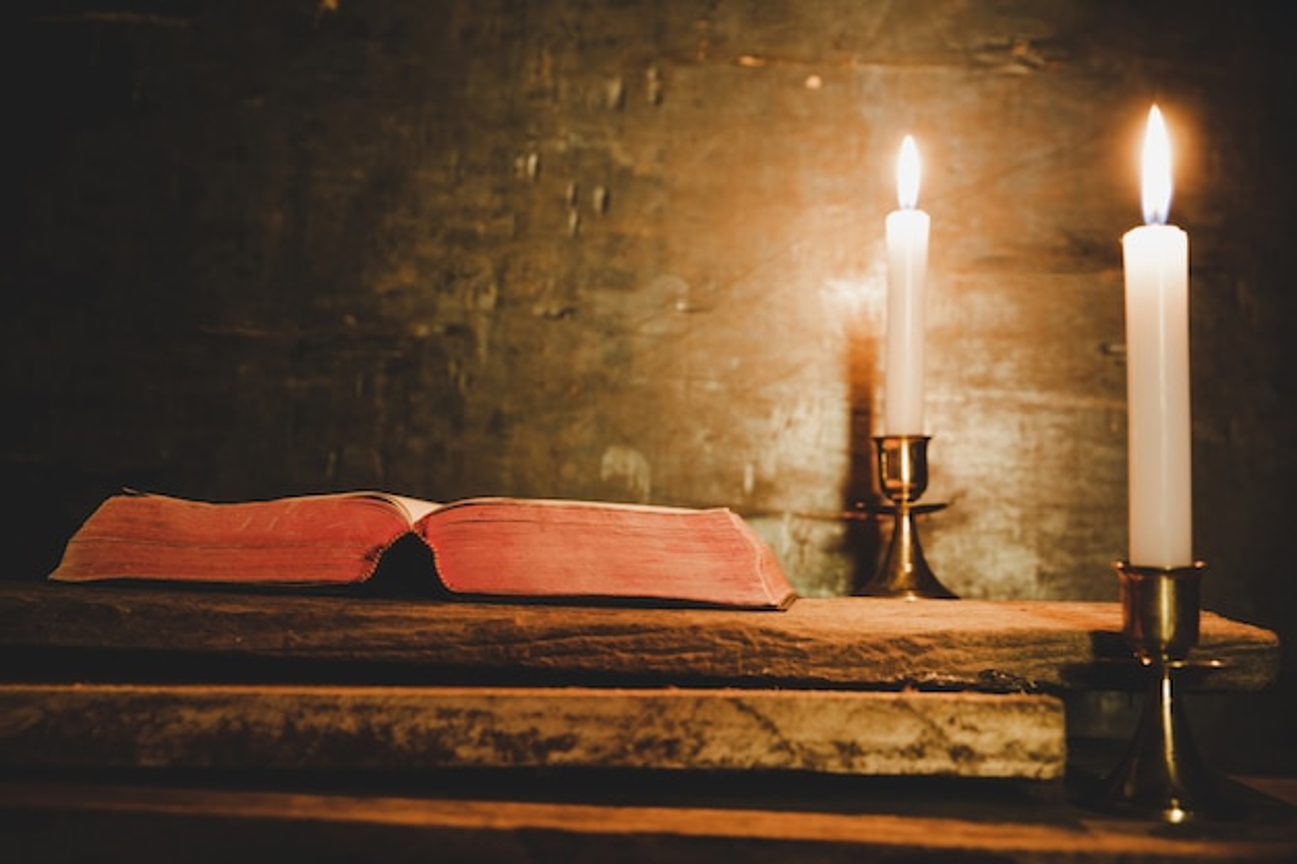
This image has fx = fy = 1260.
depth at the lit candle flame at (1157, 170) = 395 mm
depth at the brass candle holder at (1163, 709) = 382 mm
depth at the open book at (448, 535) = 425 mm
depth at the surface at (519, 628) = 399 mm
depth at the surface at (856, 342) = 581 mm
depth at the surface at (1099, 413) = 569 mm
